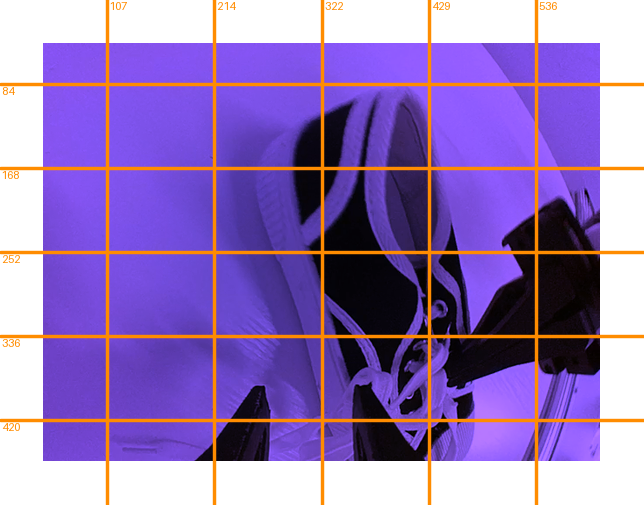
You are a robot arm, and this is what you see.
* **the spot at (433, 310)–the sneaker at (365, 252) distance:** 0.046 m.
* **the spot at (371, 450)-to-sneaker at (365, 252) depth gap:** 0.051 m.
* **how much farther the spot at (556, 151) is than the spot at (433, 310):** 0.353 m.
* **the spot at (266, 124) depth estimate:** 0.176 m.
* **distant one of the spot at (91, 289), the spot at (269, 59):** The spot at (269, 59).
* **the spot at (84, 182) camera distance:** 0.122 m.
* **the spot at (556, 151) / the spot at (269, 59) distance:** 0.647 m.
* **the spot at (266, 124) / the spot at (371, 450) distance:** 0.178 m.
